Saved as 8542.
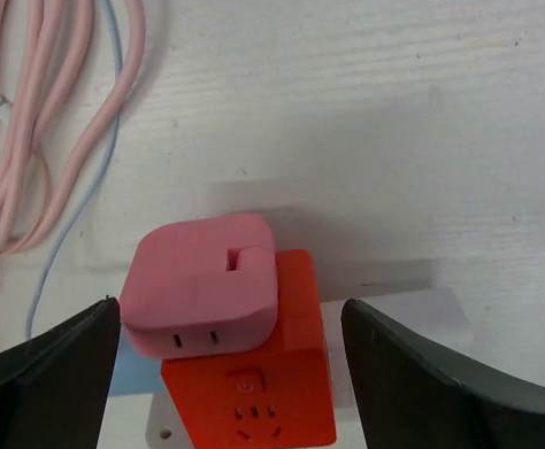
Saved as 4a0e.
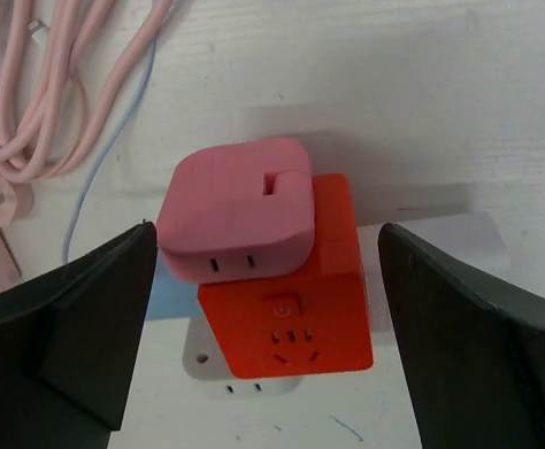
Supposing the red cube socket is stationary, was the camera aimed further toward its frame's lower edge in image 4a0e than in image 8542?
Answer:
yes
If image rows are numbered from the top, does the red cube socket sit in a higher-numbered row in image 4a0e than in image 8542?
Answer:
no
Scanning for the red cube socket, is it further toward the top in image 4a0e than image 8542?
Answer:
yes
